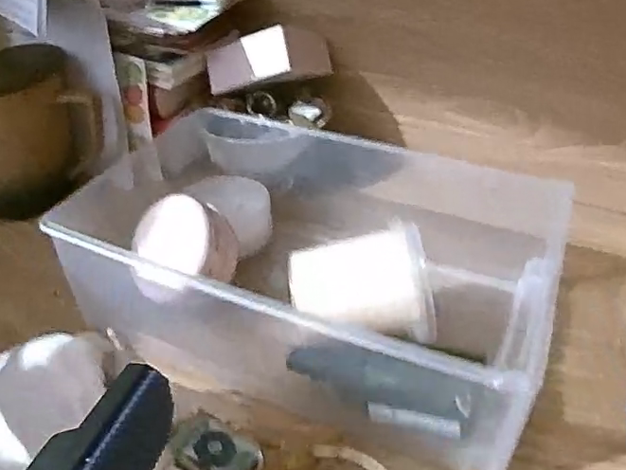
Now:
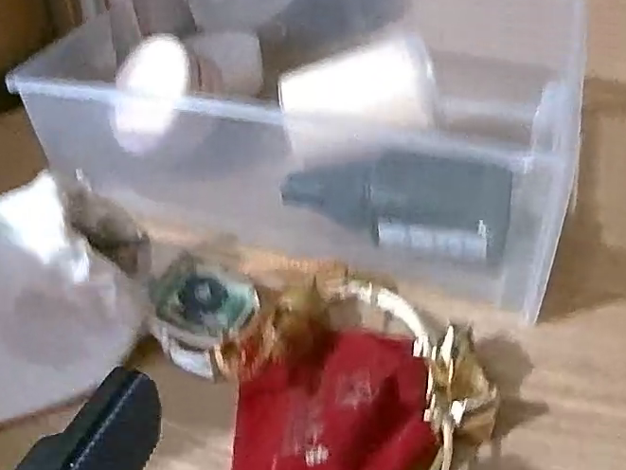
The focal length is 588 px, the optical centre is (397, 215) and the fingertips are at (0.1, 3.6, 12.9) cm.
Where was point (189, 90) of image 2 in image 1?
[208, 260]
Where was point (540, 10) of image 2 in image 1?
[529, 195]
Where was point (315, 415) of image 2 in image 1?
out of view
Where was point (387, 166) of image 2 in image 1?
[380, 356]
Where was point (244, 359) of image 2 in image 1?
out of view
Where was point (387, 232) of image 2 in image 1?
[376, 409]
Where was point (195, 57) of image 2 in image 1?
[213, 218]
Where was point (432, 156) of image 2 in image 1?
[418, 361]
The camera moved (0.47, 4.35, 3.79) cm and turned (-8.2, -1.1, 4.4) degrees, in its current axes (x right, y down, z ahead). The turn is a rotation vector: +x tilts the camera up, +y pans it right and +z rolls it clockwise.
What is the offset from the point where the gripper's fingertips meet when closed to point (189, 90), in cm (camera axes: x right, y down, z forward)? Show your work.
Match in image 1: (208, 260)
Lens distortion: too large to triangulate
Depth ≈ 26.0 cm
Right of the camera ≈ -9.8 cm
Down from the camera ≈ -5.9 cm
Offset = (right, down, depth) - fingertips = (-9.8, -5.9, 26.0) - (0.1, 3.6, 12.9) = (-9.9, -9.5, 13.1) cm
Is that point where the fingertips would close? no
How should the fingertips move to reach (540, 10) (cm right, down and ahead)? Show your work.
Match in image 1: (529, 195)
Lens distortion: too large to triangulate
Depth ≈ 29.4 cm
Right of the camera ≈ 7.6 cm
Down from the camera ≈ -10.9 cm
Offset = (right, down, depth) - fingertips = (7.6, -10.9, 29.4) - (0.1, 3.6, 12.9) = (7.5, -14.5, 16.5) cm
Is that point where the fingertips would close? no
